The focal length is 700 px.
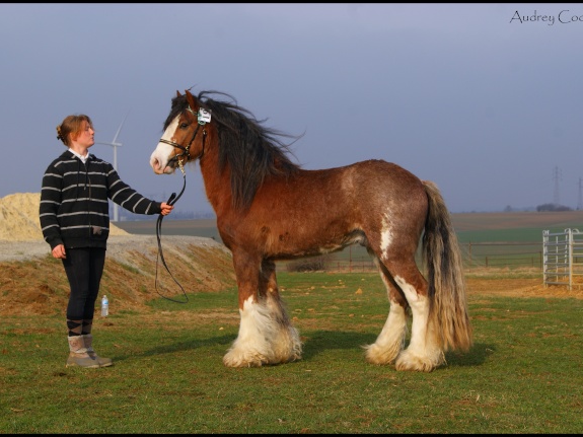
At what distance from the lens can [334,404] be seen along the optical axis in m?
5.53

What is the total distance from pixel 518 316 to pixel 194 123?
8299 mm

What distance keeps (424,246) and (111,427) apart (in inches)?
150

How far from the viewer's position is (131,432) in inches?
186

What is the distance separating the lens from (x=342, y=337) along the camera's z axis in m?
10.0

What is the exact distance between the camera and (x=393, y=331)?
7.50 m

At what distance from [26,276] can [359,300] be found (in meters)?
8.05

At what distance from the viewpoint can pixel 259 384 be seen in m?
6.39

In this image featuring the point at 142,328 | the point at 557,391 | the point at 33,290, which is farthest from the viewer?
the point at 33,290

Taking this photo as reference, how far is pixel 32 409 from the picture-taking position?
544cm

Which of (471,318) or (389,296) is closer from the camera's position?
(389,296)

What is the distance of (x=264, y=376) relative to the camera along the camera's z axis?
22.4 feet

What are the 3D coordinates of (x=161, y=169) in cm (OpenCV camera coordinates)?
(-138, -52, 748)

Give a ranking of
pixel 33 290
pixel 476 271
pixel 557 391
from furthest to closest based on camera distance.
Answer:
pixel 476 271 > pixel 33 290 > pixel 557 391

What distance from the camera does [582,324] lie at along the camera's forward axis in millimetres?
11714

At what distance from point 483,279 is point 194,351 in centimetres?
2185

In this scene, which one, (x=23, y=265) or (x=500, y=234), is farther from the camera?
(x=500, y=234)

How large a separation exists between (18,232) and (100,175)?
30.0 m

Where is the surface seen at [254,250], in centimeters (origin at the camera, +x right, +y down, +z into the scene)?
(-38, 34, 742)

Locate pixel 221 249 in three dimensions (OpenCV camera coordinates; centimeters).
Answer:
(-366, 165, 3690)

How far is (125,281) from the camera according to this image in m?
18.4

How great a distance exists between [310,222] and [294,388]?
183 cm

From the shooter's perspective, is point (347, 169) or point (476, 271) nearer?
point (347, 169)
